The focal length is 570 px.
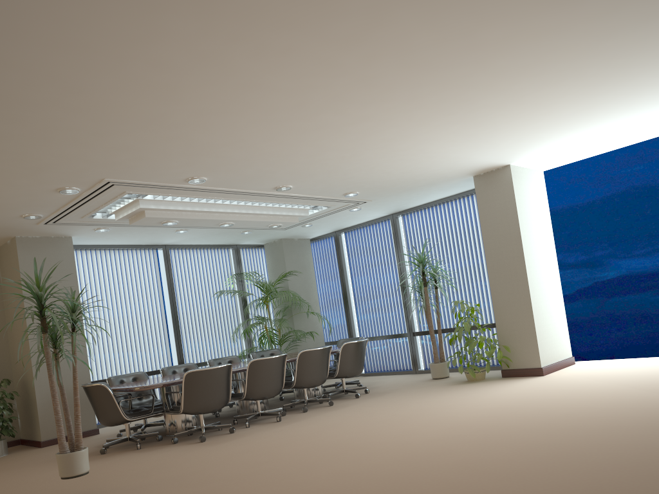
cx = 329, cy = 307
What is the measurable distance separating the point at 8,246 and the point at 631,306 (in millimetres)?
30921

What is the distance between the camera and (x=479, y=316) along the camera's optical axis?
382 inches

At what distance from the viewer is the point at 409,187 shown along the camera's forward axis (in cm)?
865

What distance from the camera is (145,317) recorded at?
33.4 ft

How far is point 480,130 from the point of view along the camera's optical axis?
6.31 m

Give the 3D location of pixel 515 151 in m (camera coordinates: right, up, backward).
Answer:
(2.44, 2.04, -7.42)

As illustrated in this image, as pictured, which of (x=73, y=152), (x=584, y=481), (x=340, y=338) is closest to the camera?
(x=584, y=481)

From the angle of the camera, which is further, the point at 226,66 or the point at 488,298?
the point at 488,298

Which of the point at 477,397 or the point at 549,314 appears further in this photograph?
the point at 549,314

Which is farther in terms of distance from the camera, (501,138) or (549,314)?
(549,314)

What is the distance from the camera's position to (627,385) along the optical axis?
6335mm

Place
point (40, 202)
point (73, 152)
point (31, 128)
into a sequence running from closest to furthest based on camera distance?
point (31, 128) < point (73, 152) < point (40, 202)

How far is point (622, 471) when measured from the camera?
137 inches

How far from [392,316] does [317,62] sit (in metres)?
7.35

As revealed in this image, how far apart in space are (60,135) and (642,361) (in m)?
7.73

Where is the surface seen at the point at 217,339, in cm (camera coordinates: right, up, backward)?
(-221, -64, -1117)

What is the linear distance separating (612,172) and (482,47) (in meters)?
30.9

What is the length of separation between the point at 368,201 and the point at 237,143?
3.88 meters

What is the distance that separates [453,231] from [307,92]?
231 inches

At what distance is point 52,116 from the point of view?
4379 mm

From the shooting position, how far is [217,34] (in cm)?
354

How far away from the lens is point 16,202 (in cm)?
651

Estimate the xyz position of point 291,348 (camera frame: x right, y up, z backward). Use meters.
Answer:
(-0.79, -0.85, -11.75)
